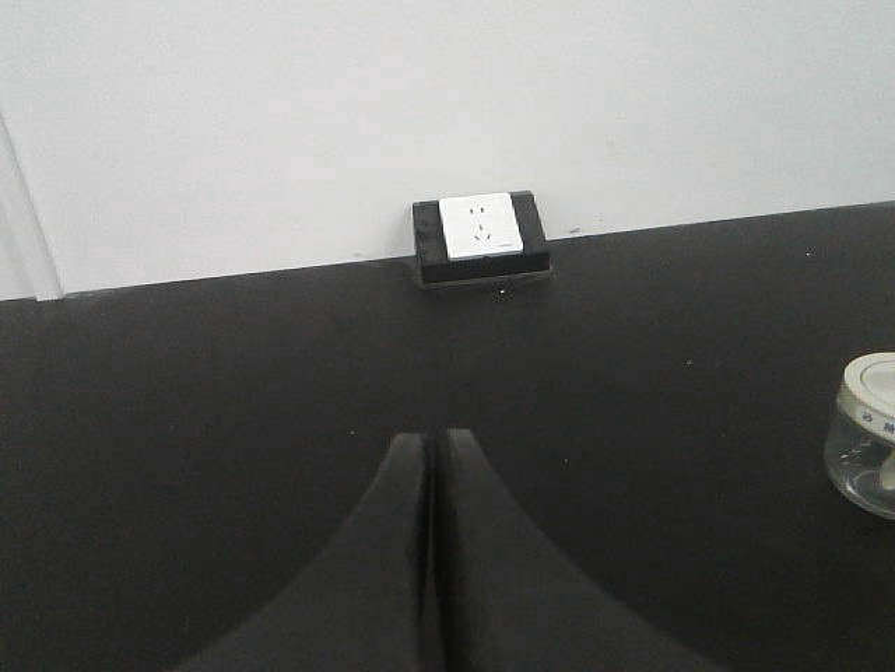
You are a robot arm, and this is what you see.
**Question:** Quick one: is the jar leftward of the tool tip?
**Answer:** no

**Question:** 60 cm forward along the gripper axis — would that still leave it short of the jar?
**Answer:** no

